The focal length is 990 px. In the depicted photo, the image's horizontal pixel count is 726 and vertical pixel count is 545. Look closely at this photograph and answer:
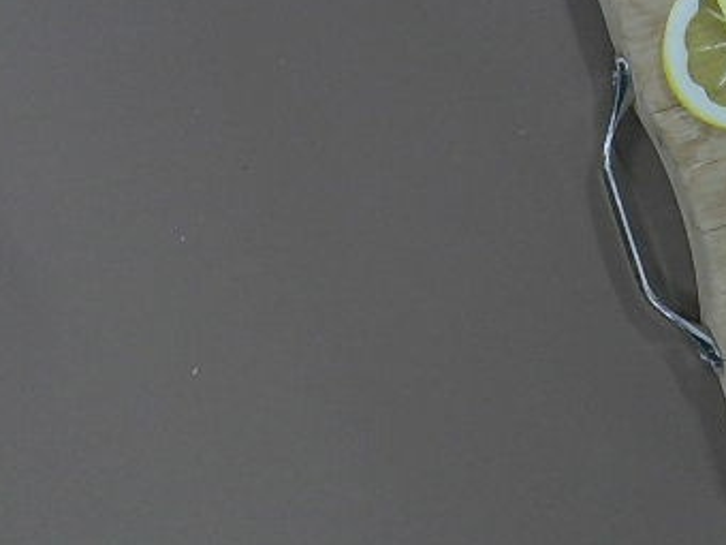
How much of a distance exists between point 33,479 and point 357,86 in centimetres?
17.9

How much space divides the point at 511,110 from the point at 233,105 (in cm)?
9.9

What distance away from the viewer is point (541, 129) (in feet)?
1.151

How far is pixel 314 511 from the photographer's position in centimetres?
34.8

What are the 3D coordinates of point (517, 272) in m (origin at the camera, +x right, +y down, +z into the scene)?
(0.055, 0.000, 0.349)

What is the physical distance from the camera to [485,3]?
354 millimetres

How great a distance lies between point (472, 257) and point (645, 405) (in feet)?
0.261

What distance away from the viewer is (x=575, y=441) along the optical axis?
346 millimetres

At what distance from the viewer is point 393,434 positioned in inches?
13.71

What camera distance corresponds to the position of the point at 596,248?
348 mm

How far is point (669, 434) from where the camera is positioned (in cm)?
34.5

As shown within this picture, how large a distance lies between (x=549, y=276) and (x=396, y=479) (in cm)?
8.9

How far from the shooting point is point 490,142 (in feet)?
1.153

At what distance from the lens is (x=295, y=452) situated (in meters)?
0.349

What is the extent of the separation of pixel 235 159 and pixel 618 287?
14.2cm

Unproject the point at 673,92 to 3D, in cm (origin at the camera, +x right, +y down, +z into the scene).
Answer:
(10.6, -6.1, 33.5)

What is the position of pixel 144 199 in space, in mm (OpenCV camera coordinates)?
(-77, -26, 354)

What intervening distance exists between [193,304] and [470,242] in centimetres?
10.0
